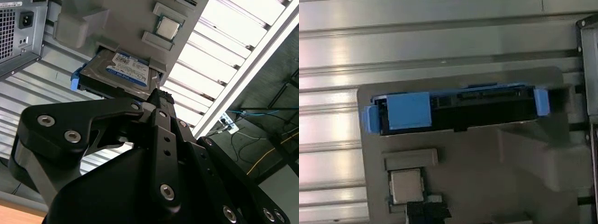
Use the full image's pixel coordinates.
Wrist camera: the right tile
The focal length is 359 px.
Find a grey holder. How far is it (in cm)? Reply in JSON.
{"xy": [476, 167], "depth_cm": 37.0}
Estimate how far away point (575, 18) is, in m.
0.388
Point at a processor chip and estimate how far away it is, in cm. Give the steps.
Location: (405, 185)
Edges: (390, 188), (423, 184)
Size in pixels = √((423 - 390)² + (188 - 184)²) = 33 px
Actual size ≈ 3.3 cm
Depth = focal length × actual size / size in pixels = 359 × 3.3 / 33 = 35.9 cm
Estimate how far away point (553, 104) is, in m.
0.355
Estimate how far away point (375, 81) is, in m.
0.380
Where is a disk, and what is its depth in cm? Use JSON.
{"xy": [476, 115], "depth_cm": 22.4}
